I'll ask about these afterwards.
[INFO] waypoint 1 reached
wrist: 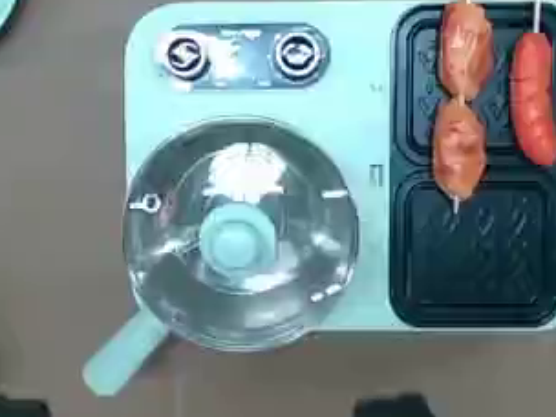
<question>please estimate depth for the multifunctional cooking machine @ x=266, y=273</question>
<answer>469 mm</answer>
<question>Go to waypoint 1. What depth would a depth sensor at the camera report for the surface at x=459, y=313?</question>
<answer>573 mm</answer>
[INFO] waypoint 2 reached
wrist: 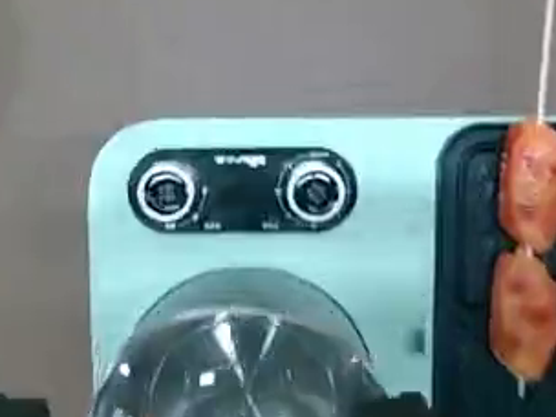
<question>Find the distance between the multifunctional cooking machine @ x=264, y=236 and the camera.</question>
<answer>423 mm</answer>
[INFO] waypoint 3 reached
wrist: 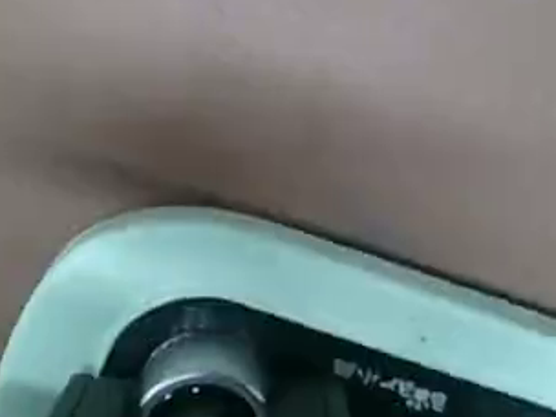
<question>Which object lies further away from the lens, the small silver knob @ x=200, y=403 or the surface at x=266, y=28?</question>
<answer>The surface at x=266, y=28</answer>
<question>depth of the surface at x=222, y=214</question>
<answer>173 mm</answer>
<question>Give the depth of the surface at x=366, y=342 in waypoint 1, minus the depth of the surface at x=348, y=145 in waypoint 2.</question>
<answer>209 mm</answer>
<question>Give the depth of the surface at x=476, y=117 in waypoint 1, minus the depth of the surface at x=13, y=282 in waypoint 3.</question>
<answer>323 mm</answer>
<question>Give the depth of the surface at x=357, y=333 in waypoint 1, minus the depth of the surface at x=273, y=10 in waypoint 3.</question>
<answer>414 mm</answer>
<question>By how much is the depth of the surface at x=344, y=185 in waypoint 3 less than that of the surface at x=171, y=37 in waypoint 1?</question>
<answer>315 mm</answer>
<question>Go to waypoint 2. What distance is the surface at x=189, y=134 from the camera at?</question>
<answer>414 mm</answer>
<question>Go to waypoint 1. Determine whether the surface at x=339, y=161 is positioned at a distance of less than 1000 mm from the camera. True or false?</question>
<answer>True</answer>
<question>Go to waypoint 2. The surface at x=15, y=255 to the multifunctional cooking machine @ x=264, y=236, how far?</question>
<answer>179 mm</answer>
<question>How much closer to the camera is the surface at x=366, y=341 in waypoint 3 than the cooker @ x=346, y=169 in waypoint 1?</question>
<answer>382 mm</answer>
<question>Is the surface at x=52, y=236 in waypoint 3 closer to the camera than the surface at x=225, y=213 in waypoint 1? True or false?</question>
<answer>True</answer>
